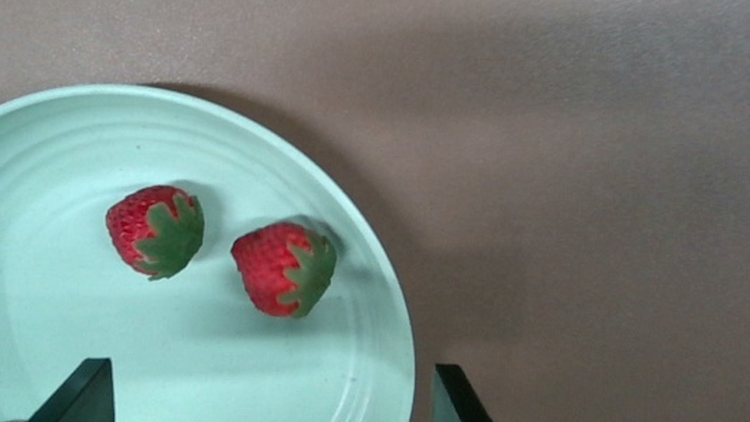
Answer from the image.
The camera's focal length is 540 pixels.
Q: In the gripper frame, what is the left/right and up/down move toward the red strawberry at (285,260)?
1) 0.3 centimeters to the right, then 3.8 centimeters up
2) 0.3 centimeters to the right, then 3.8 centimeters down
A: 1
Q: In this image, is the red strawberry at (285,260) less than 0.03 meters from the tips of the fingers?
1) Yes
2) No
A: 2
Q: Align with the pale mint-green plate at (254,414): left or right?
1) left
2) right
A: 1
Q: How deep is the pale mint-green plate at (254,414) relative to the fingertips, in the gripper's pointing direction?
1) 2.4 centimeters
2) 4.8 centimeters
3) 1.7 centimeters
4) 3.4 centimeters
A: 2
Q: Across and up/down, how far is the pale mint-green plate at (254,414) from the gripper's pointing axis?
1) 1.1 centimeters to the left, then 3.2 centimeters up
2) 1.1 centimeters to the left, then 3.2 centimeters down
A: 2
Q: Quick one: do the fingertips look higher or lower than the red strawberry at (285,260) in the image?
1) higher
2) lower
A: 2
